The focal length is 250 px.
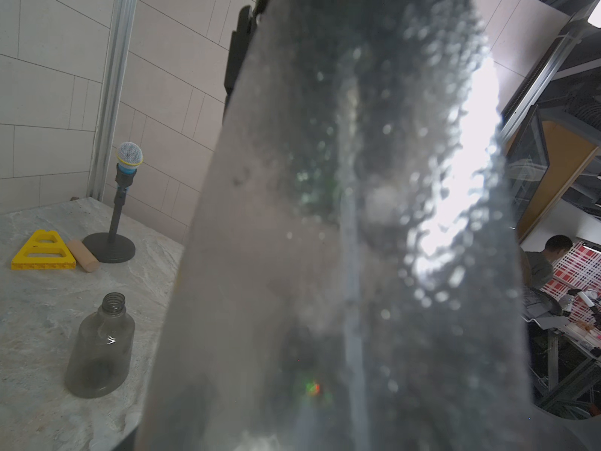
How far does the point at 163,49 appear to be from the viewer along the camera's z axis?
2.333ft

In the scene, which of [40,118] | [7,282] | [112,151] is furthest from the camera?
[112,151]

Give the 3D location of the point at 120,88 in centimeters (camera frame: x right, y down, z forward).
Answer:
(-51.8, -36.8, 74.5)

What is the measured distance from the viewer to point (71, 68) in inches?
24.73

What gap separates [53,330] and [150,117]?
57.9 cm

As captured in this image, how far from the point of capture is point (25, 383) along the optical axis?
0.349m

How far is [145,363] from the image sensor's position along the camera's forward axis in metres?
0.445

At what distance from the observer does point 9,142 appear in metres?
0.572

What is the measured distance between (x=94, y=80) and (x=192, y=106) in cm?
24.7

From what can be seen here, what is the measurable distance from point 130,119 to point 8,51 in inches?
10.52

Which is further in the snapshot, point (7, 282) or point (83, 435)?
point (7, 282)

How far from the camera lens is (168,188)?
0.818 m

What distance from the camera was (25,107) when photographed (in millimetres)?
575

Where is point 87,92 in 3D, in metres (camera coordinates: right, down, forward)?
(-0.564, -0.329, 0.686)

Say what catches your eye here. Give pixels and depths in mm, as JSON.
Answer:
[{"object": "wooden cylinder", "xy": [83, 256], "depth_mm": 572}]

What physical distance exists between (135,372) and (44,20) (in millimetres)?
693

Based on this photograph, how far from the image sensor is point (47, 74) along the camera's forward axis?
1.929 feet

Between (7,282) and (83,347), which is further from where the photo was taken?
(7,282)
